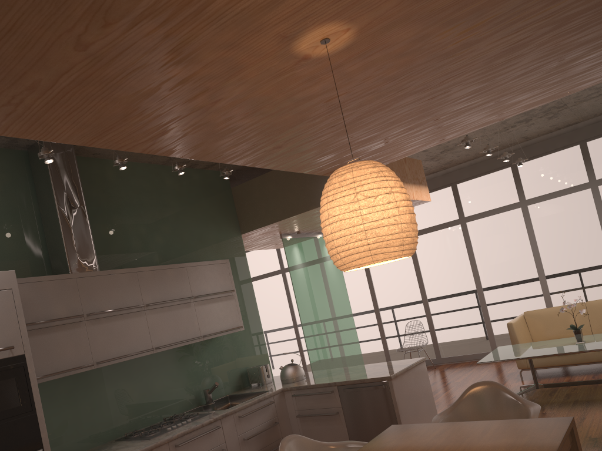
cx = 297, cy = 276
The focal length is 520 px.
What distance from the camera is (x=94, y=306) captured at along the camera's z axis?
4040mm

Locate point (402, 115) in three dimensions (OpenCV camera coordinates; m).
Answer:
(0.74, -1.12, 3.65)

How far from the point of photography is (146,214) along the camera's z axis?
5.12 m

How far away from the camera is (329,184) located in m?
2.21

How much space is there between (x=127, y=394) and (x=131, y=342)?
594 millimetres

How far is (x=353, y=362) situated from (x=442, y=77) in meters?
5.12

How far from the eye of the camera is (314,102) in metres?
3.02

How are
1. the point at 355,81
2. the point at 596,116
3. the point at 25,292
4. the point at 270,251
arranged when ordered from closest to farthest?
the point at 355,81 < the point at 25,292 < the point at 596,116 < the point at 270,251

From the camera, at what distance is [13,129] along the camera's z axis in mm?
2502

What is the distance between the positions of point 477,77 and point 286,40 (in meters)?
1.53

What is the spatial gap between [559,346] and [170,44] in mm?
5306

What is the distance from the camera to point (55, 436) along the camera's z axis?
13.0 ft

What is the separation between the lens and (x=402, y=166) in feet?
21.2

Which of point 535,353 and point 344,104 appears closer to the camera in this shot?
point 344,104

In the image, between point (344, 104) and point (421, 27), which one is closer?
point (421, 27)

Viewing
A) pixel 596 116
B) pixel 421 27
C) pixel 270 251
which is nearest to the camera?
pixel 421 27

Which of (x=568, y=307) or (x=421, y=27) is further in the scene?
(x=568, y=307)

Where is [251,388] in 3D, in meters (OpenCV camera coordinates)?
(-0.48, 1.20, 5.53)

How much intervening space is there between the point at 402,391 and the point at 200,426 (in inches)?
68.6

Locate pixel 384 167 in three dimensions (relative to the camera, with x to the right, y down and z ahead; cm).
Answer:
(37, -46, 219)

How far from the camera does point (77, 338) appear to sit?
388 cm

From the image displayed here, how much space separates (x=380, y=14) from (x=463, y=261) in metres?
7.38

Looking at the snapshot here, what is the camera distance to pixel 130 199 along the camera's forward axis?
16.4 ft
